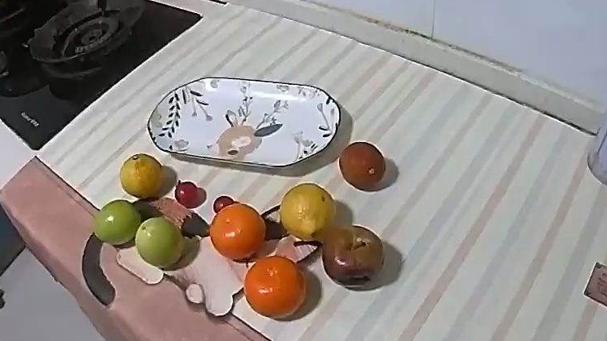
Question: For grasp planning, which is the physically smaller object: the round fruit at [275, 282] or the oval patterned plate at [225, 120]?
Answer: The round fruit

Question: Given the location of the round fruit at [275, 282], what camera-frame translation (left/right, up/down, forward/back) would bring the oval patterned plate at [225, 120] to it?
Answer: Right by 4.0 inches; down by 8.0 inches; back by 8.0 inches

